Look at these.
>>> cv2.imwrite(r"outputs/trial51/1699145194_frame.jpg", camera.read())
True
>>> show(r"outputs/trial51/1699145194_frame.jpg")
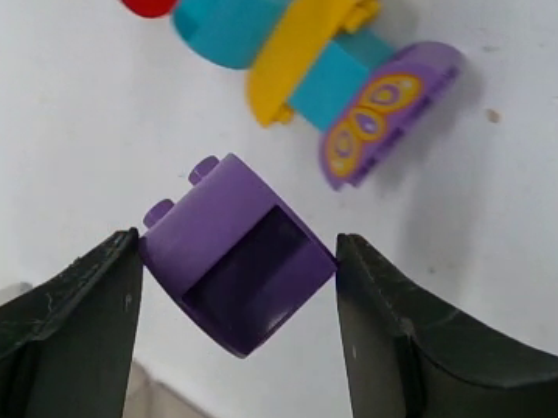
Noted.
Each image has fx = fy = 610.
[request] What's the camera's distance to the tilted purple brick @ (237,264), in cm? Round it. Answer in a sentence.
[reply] Measured from the camera, the tilted purple brick @ (237,264) is 14 cm away.
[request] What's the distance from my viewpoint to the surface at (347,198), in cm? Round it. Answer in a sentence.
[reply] The distance between the camera and the surface at (347,198) comes out to 27 cm.
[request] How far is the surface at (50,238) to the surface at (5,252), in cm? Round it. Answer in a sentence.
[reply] The 3D distance between the surface at (50,238) and the surface at (5,252) comes to 8 cm.
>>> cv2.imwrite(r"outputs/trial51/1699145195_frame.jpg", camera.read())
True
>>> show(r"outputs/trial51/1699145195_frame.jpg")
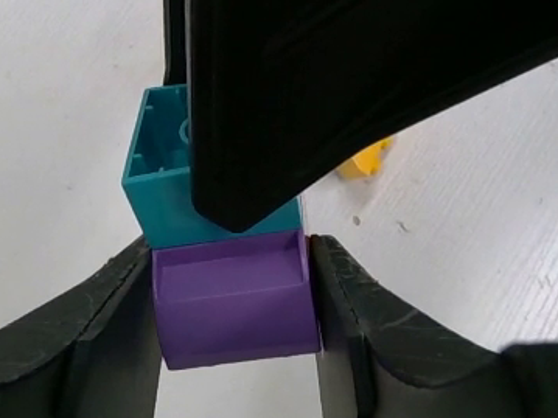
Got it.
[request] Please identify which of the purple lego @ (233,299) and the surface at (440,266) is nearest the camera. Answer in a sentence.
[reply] For the purple lego @ (233,299) versus the surface at (440,266), closer to the camera is the purple lego @ (233,299).
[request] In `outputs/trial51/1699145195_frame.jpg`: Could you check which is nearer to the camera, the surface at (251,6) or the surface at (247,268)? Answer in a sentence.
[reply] The surface at (251,6) and the surface at (247,268) differ in depth, and the closer of them is the surface at (251,6).
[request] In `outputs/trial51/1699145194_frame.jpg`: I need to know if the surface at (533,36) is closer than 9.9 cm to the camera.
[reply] no
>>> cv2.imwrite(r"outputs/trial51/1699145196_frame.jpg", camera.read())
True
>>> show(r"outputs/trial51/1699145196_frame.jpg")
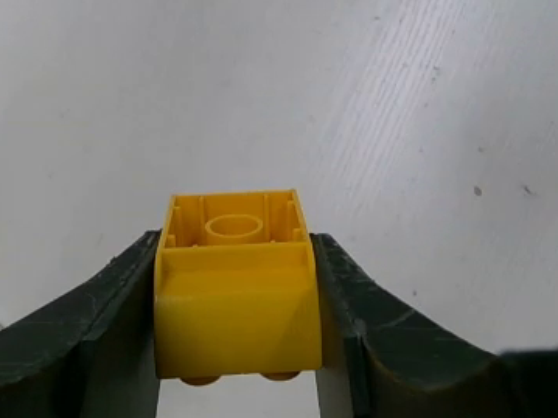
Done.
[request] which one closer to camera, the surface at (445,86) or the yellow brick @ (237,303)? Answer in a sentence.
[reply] Comparing the surface at (445,86) and the yellow brick @ (237,303), the smaller distance from the camera belongs to the yellow brick @ (237,303).
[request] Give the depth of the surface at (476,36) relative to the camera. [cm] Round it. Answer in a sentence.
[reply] The surface at (476,36) has a depth from the camera of 37 cm.
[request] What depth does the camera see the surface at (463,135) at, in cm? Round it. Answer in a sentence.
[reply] The surface at (463,135) appears at a camera distance of 36 cm.
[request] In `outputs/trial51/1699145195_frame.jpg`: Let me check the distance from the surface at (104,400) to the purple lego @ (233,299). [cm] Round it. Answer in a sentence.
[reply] The segment joining the surface at (104,400) and the purple lego @ (233,299) has a length of 4 cm.
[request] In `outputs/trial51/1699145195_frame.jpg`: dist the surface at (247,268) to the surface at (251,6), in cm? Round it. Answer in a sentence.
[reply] The segment joining the surface at (247,268) and the surface at (251,6) has a length of 6 cm.
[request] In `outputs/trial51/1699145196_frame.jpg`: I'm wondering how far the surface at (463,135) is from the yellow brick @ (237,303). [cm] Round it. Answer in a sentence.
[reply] A string stretched from the yellow brick @ (237,303) to the surface at (463,135) would measure 28 cm.
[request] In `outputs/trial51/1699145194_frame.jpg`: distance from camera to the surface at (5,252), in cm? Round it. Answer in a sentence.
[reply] Relative to the camera, the surface at (5,252) sits at a depth of 49 cm.
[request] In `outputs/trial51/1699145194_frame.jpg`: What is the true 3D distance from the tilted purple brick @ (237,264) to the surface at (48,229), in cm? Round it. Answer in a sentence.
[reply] In the real scene, the tilted purple brick @ (237,264) and the surface at (48,229) are separated by 34 cm, point to point.
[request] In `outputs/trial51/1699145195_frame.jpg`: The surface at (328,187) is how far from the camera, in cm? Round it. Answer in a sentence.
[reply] The depth at the surface at (328,187) is 37 cm.
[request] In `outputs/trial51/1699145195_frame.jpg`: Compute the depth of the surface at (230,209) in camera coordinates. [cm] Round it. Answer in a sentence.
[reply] The surface at (230,209) has a depth from the camera of 11 cm.
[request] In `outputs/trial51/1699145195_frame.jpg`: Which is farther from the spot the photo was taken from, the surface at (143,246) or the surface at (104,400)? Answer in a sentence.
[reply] Of the surface at (143,246) and the surface at (104,400), the more distant from the viewpoint is the surface at (143,246).
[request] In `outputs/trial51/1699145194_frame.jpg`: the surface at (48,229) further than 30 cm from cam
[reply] yes
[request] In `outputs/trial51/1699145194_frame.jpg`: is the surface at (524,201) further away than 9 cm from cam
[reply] yes
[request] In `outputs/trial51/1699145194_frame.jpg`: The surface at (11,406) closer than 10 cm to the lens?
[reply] yes
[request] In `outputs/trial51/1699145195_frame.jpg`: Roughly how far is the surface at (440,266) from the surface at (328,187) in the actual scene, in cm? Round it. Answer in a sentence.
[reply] distance from the surface at (440,266) to the surface at (328,187) is roughly 8 cm
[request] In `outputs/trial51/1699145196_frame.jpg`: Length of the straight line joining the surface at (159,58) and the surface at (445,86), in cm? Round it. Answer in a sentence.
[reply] The vector from the surface at (159,58) to the surface at (445,86) has a length of 20 cm.
